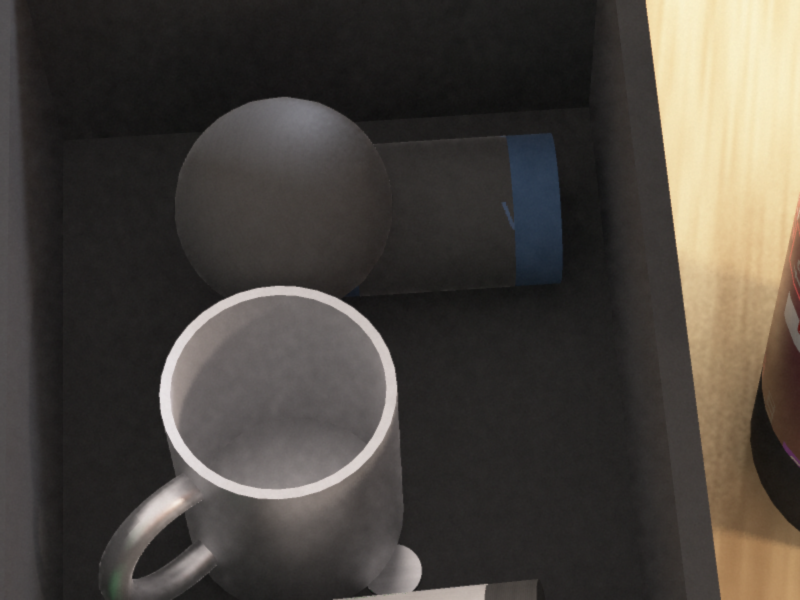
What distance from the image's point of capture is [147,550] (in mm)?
845

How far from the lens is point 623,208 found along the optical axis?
0.816 metres

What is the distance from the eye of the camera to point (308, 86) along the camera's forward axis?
897mm

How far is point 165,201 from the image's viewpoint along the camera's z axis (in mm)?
905

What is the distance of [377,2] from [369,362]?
0.130 m

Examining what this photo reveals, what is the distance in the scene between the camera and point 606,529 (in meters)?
0.844

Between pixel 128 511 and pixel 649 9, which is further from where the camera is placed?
pixel 649 9

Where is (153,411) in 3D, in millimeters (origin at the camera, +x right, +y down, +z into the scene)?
(-80, 36, 868)

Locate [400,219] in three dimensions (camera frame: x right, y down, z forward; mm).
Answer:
(0, -26, 846)

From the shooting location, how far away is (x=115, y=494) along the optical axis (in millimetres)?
854

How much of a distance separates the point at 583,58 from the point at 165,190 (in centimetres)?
14.9

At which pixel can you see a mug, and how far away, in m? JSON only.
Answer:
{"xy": [272, 427], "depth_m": 0.857}

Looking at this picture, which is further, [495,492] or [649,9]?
[649,9]

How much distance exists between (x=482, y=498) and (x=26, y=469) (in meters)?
0.156

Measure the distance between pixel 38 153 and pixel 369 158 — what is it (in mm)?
116

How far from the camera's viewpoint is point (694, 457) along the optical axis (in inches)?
28.63

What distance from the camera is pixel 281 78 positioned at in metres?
0.891
